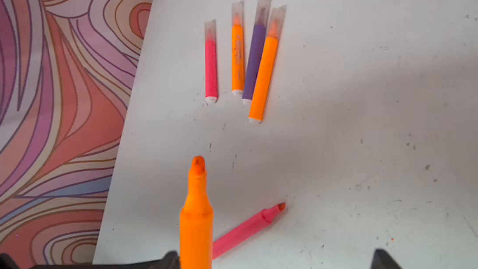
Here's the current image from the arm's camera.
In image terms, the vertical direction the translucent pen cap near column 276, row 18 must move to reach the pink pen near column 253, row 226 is down.
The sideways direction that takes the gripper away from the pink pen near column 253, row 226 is right.
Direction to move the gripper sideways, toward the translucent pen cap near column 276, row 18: right.
